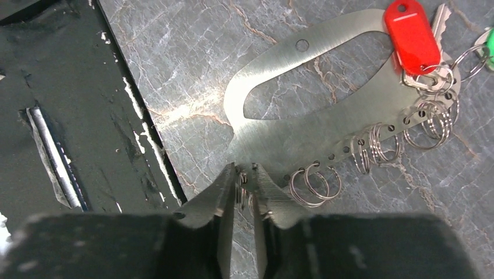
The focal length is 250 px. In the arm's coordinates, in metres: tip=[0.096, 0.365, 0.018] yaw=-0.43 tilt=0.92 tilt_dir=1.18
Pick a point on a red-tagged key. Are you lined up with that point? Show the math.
Red-tagged key: pixel (405, 17)
Going straight down, the gripper lands at: (244, 167)
Gap right in the picture ≈ 0.098 m
Gap up in the picture ≈ 0.090 m
Picture right, in the arm's axes = (cos(yaw), sin(yaw)) = (cos(-0.43), sin(-0.43)) = (0.909, -0.417)
Picture up, in the arm's axes = (-sin(yaw), cos(yaw)) = (0.417, 0.909)
Move = gap right × picture right + gap up × picture up = 0.098 × (0.909, -0.417) + 0.090 × (0.417, 0.909) = (0.127, 0.041) m
Target = tip + move = (0.096, 0.365) + (0.127, 0.041) = (0.223, 0.406) m
Length of the move = √(0.127² + 0.041²) = 0.133 m
Lined up (within 0.02 m)? 0.133 ≥ 0.02, so no
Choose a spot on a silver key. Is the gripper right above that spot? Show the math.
Silver key: pixel (438, 77)
Going straight down, the gripper lands at: (244, 167)
Gap right in the picture ≈ 0.117 m
Gap up in the picture ≈ 0.055 m
Picture right, in the arm's axes = (cos(yaw), sin(yaw)) = (cos(-0.43), sin(-0.43)) = (0.909, -0.417)
Picture up, in the arm's axes = (-sin(yaw), cos(yaw)) = (0.417, 0.909)
Move = gap right × picture right + gap up × picture up = 0.117 × (0.909, -0.417) + 0.055 × (0.417, 0.909) = (0.129, 0.001) m
Target = tip + move = (0.096, 0.365) + (0.129, 0.001) = (0.225, 0.366) m
Length of the move = √(0.129² + 0.001²) = 0.129 m
Lined up (within 0.02 m)? 0.129 ≥ 0.02, so no
